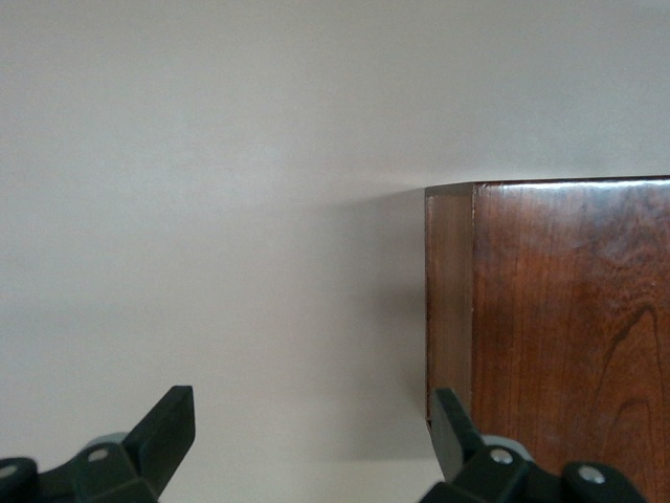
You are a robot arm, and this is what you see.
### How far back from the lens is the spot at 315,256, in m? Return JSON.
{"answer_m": 0.569}

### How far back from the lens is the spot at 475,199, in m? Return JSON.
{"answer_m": 0.354}

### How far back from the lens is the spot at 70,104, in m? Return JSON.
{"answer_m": 0.545}

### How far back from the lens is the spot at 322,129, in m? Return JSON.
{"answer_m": 0.546}

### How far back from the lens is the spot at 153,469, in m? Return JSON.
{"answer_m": 0.120}

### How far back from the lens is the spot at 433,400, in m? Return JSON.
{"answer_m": 0.148}

